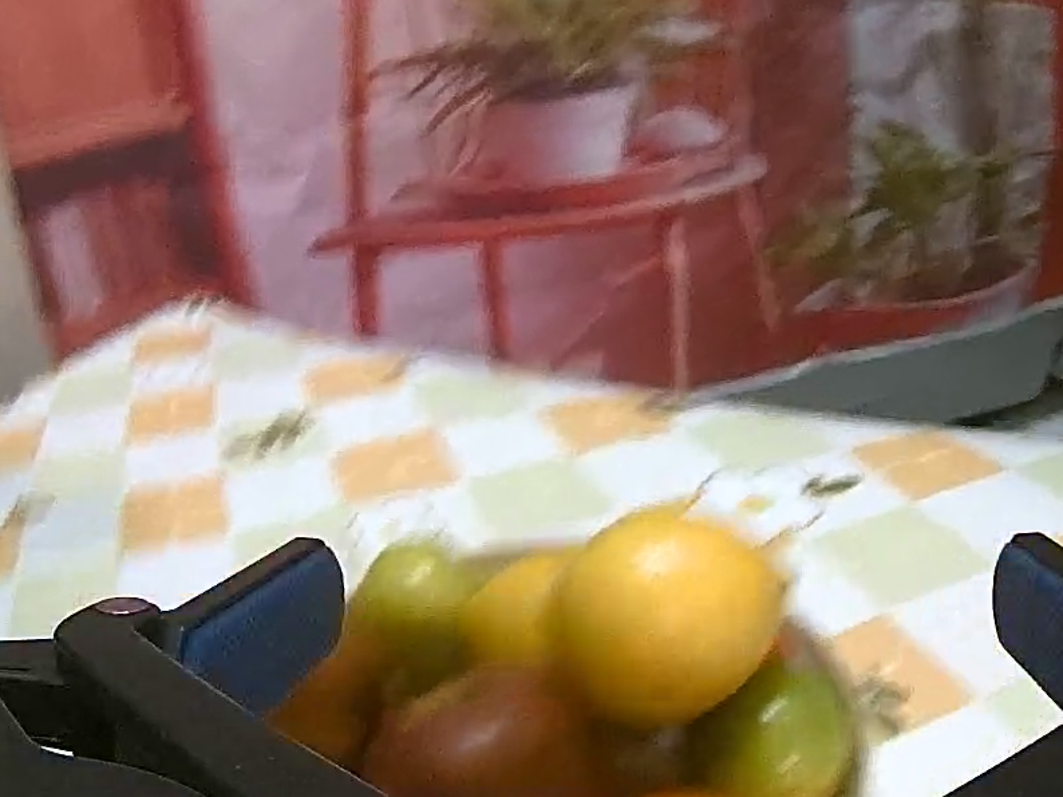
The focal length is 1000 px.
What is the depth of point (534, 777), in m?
0.224
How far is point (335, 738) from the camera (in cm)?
24.0
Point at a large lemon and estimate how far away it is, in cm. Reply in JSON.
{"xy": [666, 608], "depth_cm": 23.6}
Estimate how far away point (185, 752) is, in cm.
6.4
